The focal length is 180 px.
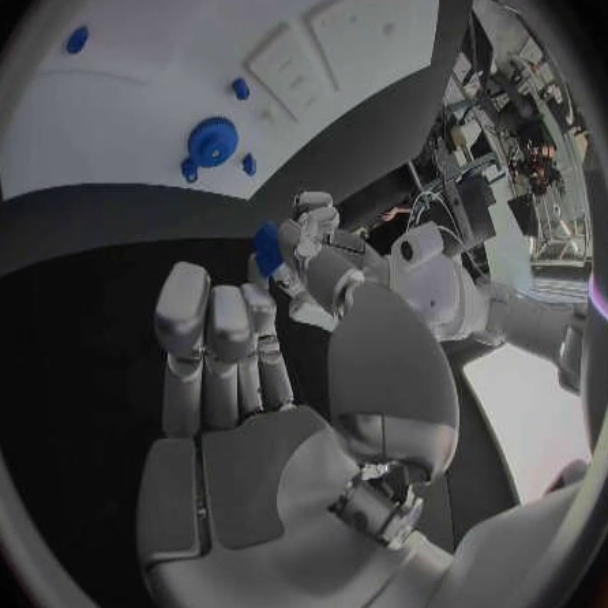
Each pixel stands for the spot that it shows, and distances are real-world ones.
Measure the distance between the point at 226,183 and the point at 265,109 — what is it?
0.420 ft

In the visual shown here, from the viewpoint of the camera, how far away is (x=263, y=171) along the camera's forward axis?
29.0 centimetres

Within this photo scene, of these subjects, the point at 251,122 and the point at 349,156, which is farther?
the point at 349,156

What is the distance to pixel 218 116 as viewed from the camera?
149 mm

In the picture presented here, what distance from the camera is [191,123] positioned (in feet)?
0.444

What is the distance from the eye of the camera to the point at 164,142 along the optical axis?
0.434 feet

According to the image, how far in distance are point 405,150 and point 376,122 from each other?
9.80 inches

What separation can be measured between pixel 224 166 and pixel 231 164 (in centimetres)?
1.1

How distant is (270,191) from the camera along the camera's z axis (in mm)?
377

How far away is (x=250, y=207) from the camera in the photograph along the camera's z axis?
0.398 m

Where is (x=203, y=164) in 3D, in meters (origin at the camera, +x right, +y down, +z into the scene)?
(-0.121, -0.137, 0.179)

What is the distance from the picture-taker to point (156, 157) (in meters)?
0.140

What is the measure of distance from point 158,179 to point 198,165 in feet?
0.184

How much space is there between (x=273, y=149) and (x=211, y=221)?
0.194 meters

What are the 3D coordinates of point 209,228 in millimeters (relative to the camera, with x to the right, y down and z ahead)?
(-217, -140, 376)

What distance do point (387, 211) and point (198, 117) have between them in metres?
1.740

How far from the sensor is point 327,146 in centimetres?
30.9

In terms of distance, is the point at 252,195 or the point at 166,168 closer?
the point at 166,168

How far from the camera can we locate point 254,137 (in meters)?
0.206

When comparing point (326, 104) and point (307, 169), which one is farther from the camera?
point (307, 169)

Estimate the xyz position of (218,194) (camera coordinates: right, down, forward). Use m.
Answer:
(-0.151, -0.158, 0.285)

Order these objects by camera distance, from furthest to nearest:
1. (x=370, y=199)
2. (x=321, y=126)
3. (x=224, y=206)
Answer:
(x=370, y=199) > (x=224, y=206) > (x=321, y=126)

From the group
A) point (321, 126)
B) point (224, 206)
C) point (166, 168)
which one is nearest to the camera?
point (166, 168)
